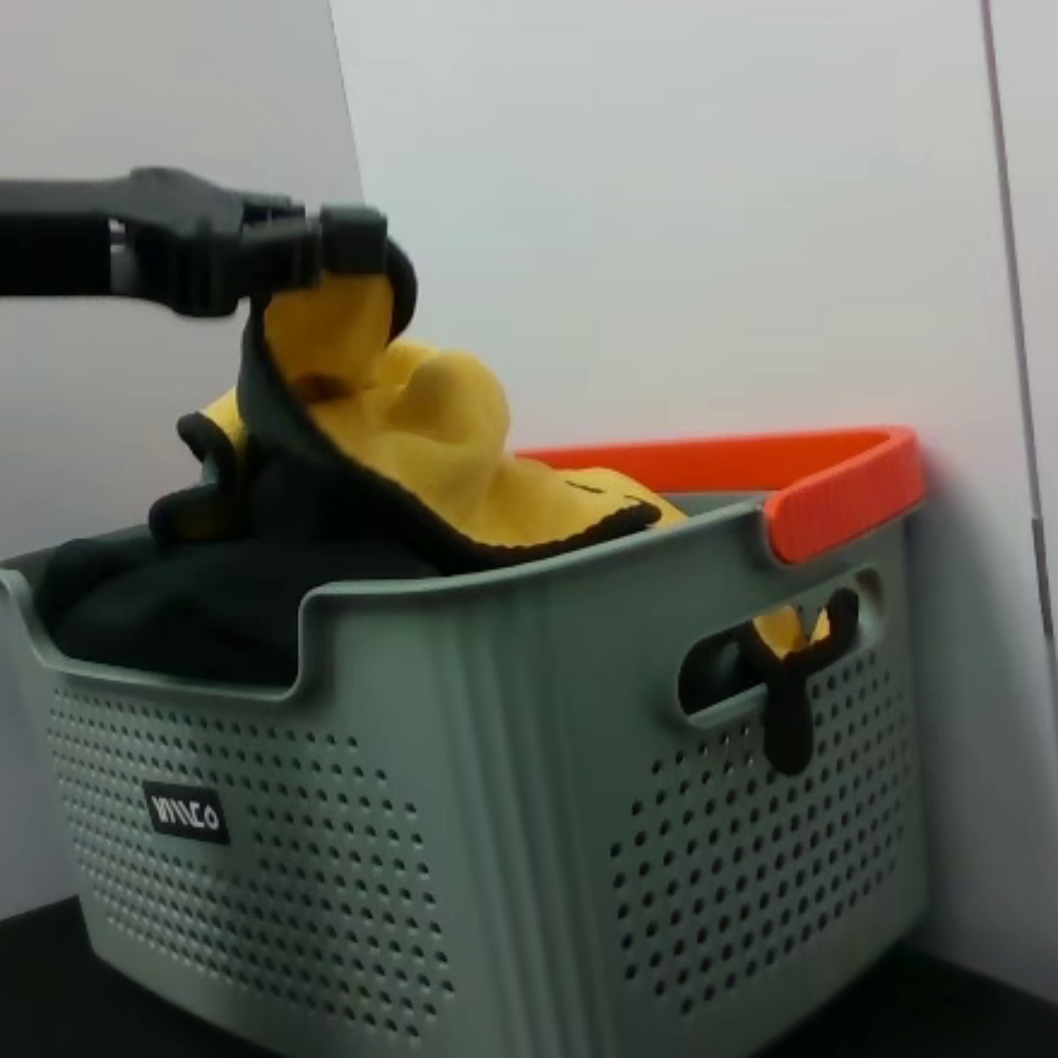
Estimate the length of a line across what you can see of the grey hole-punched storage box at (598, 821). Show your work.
True size ≈ 35.2 cm
Endpoints: (77, 866), (922, 794)
Size in pixels = √((922 - 77)² + (866 - 794)²) = 848 px
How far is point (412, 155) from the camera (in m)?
0.782
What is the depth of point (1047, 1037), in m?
0.486
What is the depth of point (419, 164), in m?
0.781
